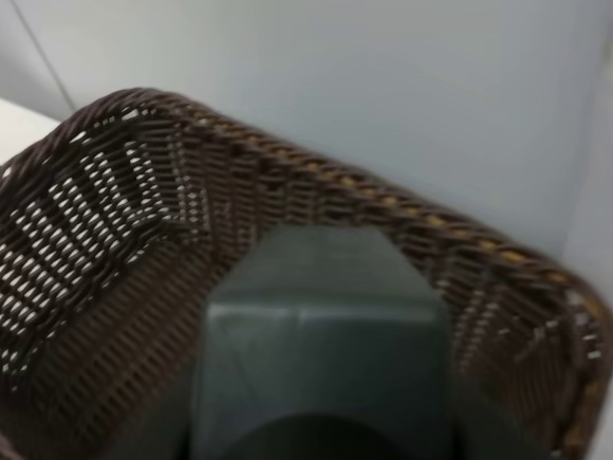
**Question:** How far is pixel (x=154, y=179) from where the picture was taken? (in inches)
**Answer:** 15.3in.

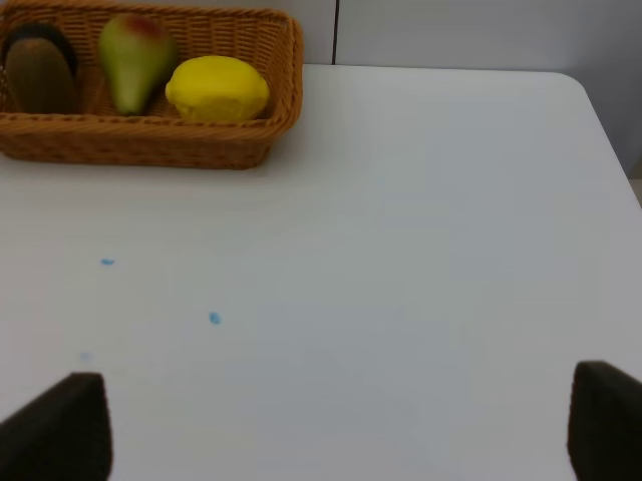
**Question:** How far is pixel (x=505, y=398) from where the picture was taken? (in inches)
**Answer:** 16.4in.

